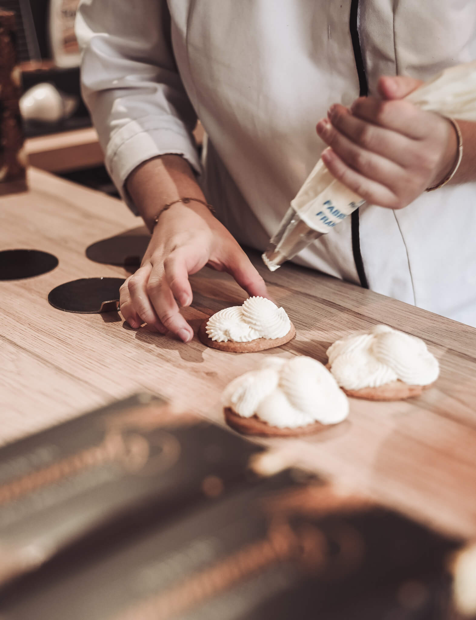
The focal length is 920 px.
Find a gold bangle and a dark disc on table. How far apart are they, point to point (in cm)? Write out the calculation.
Gold bangle: pixel (457, 159), depth ≈ 66.9 cm
Dark disc on table: pixel (85, 294), depth ≈ 79.6 cm
Offset across the image ≈ 30.8 cm
Depth offset = 79.6 − 66.9 = 12.7 cm
Total distance = √(offset across the image² + depth offset²) = √(30.8² + 12.7²) = 33.3 cm
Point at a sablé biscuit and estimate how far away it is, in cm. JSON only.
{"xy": [267, 428], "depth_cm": 60.3}
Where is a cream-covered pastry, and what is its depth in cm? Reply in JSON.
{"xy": [288, 393], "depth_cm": 61.1}
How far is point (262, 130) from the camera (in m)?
0.79
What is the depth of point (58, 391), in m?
0.65
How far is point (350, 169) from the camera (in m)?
0.63
